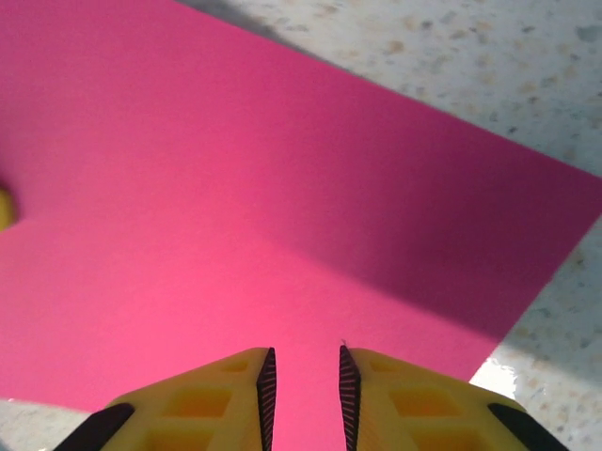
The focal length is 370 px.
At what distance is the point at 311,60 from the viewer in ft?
0.354

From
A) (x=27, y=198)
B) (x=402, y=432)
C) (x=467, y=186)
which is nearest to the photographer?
(x=402, y=432)

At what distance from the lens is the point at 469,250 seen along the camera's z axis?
100mm

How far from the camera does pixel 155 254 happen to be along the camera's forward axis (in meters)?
0.133

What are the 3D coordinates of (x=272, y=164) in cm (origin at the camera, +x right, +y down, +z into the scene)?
(-0.9, -2.0, 11.6)

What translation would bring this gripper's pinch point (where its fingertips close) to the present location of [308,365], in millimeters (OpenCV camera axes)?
(1, 13, 35)

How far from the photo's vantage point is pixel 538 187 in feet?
0.296

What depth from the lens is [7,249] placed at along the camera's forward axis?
0.478 feet

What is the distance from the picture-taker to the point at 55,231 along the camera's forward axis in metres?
0.139

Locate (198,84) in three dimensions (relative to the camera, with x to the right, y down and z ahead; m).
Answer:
(-0.033, -0.046, 0.117)

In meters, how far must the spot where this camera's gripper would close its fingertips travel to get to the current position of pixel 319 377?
0.039

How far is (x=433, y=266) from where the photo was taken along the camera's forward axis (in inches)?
4.13

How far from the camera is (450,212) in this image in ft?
0.330

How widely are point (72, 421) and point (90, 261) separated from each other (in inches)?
5.79

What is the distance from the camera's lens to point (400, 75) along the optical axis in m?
0.100

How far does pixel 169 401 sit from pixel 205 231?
0.069 metres

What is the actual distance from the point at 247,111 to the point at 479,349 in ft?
0.324

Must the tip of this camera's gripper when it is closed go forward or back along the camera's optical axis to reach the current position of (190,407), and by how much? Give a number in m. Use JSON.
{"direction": "back", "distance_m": 0.022}

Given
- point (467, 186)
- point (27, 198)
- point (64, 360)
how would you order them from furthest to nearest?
point (64, 360), point (27, 198), point (467, 186)

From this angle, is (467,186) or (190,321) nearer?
(467,186)

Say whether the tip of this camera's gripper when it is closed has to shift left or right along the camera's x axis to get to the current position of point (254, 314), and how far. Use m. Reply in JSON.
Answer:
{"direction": "left", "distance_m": 0.018}

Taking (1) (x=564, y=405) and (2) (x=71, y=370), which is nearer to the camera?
(1) (x=564, y=405)

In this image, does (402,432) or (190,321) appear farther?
(190,321)

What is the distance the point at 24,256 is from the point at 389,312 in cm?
14.2

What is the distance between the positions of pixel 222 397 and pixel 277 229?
0.195 feet

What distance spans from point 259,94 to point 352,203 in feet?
0.144

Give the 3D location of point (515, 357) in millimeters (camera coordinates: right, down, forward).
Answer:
(59, 36, 101)
